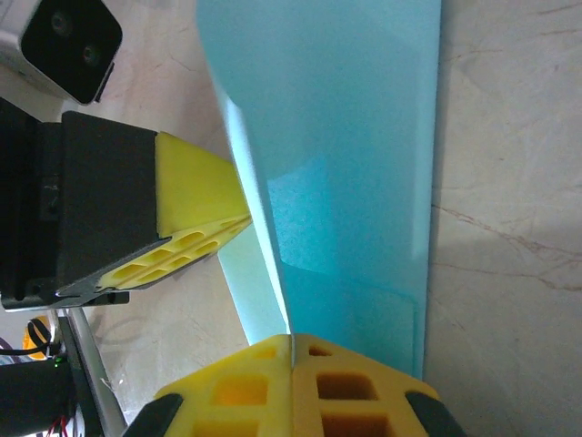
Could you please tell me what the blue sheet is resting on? A pale, veined surface
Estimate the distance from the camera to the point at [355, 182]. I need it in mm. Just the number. 95
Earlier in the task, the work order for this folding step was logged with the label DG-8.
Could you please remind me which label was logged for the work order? The work order was logged with the label DG-8.
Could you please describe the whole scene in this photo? A light blue, folded sheet lies on a pale, veined surface, with yellow gripper fingers at the bottom edge of the view. Another black and yellow gripper reaches in from the left and touches the sheet's edge. A silver and black device that looks like a camera is at the upper left, and some cables and a metal bar are at the lower left.
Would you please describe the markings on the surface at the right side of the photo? It is a pale greyish-beige with thin, brownish, marble-like veins running across it.
